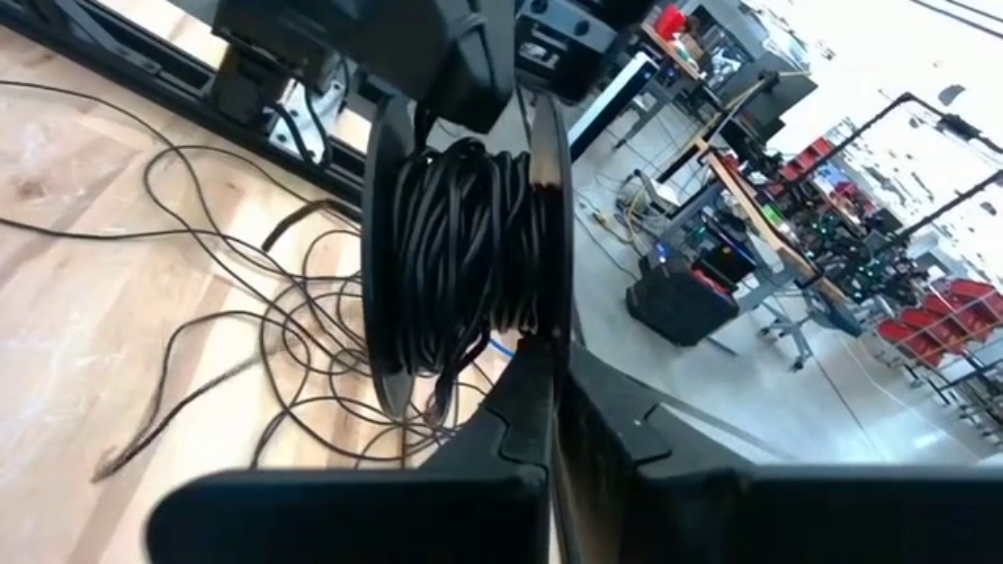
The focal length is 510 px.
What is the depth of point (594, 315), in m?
2.469
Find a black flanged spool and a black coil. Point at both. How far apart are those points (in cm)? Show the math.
Black flanged spool: pixel (392, 138), depth ≈ 11.8 cm
Black coil: pixel (467, 227), depth ≈ 11.2 cm
Gap across the image ≈ 2.8 cm
Depth gap = 11.8 - 11.2 = 0.6 cm
Total distance = sqrt(gap across the image^2 + depth gap^2) = sqrt(2.8^2 + 0.6^2) = 2.9 cm
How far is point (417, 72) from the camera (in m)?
0.106
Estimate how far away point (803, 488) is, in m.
0.034
